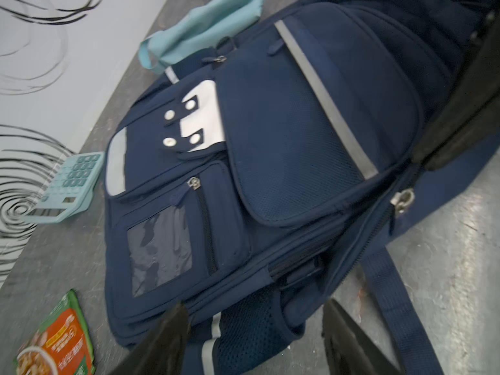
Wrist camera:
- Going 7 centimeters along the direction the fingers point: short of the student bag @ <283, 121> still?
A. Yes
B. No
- A.
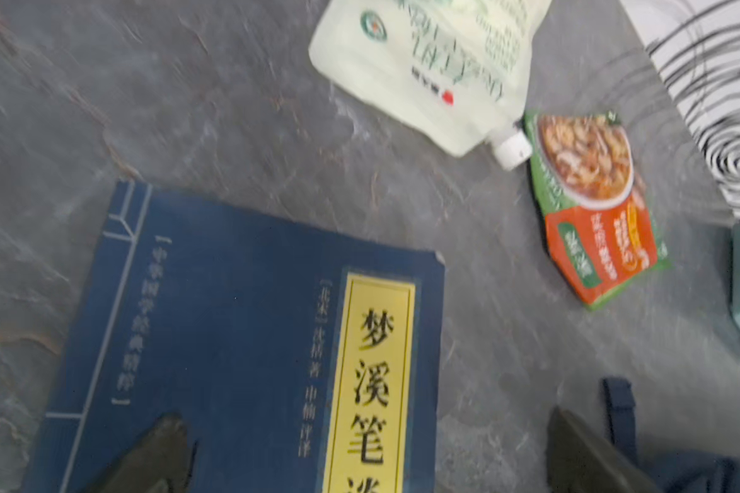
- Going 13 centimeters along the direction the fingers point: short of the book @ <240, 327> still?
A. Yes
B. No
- B.
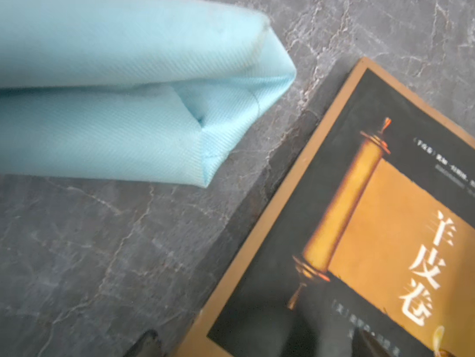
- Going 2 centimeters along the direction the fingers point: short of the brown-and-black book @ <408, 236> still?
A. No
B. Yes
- B.
